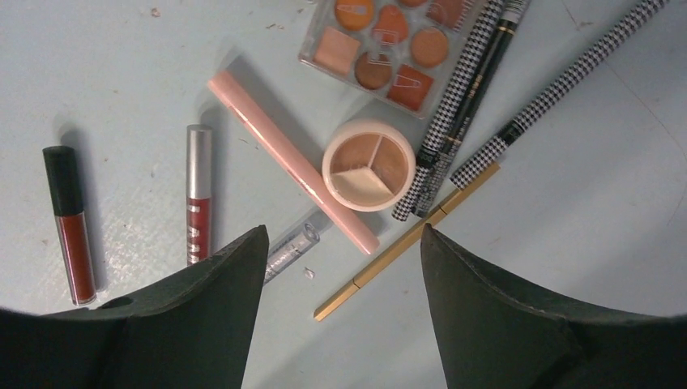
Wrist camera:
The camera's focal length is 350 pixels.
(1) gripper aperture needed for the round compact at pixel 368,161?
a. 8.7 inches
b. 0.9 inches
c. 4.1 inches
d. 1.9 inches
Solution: d. 1.9 inches
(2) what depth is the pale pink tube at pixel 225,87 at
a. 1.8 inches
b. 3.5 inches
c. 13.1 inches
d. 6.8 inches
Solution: d. 6.8 inches
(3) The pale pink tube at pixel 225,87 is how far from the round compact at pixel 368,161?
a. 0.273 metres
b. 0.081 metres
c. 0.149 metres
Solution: b. 0.081 metres
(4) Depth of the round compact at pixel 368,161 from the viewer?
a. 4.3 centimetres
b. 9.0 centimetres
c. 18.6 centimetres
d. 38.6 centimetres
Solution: c. 18.6 centimetres
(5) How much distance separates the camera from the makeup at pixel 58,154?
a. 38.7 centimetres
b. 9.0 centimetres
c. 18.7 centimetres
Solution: c. 18.7 centimetres
